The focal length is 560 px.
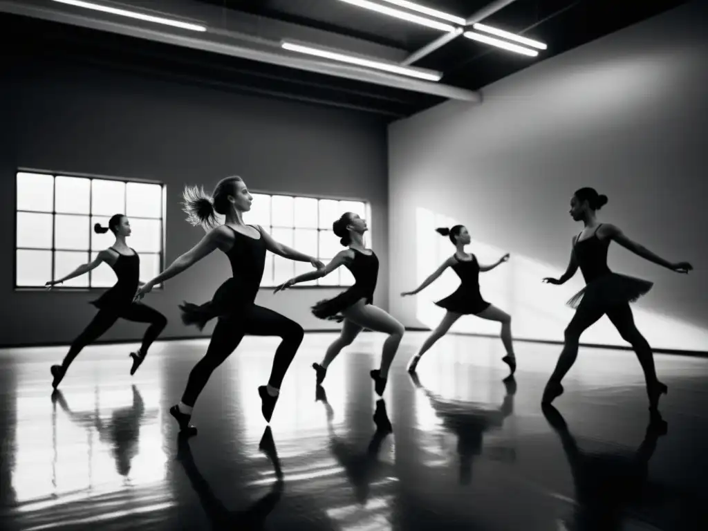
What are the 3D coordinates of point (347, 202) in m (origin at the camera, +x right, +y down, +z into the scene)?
(-0.14, -1.33, 12.02)

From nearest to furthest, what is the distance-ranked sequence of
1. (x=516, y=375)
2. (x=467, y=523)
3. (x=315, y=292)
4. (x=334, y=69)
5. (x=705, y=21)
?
(x=467, y=523), (x=516, y=375), (x=705, y=21), (x=334, y=69), (x=315, y=292)

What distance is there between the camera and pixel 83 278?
9312 millimetres

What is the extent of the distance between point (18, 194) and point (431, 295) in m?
7.42

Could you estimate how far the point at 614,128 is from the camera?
805 centimetres

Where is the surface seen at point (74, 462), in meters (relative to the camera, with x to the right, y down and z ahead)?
(-1.18, 0.83, 2.38)

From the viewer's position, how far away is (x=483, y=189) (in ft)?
33.4

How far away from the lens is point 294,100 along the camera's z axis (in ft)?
36.6

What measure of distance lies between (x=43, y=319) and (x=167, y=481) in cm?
781

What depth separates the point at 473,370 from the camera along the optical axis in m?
5.47

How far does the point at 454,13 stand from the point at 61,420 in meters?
7.05

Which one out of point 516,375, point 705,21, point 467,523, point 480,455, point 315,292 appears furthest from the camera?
point 315,292

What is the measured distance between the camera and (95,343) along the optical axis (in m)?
8.91

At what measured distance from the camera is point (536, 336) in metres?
9.05

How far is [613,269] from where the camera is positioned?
7.92m

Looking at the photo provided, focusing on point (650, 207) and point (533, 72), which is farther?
point (533, 72)

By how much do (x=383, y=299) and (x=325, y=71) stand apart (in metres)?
5.21

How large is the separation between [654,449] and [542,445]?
1.58 feet

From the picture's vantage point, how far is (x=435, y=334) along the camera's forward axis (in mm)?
5238

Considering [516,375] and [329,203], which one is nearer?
[516,375]

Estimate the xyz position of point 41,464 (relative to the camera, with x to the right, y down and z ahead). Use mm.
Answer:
(-1293, 826, 2334)

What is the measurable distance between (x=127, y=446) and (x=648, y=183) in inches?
289

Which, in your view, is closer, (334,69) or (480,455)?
(480,455)
